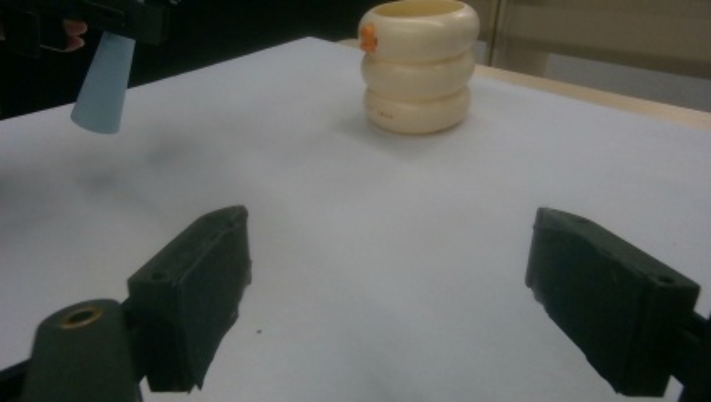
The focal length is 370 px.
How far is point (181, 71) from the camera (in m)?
0.575
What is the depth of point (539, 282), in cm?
9.6
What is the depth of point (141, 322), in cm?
6.4
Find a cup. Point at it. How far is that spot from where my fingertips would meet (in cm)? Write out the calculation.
Where the fingertips would meet: at (383, 222), depth ~ 11.2 cm
Cup: at (418, 34), depth ~ 28.0 cm
Forward = object depth - fingertip depth = 28.0 - 11.2 = 16.8 cm
Right of the fingertips ~ 4.0 cm
Down from the fingertips ~ -13.5 cm
Straight-line distance = sqrt(forward**2 + right**2 + down**2) = sqrt(16.8**2 + 4.0**2 + (-13.5)**2) = 21.9 cm
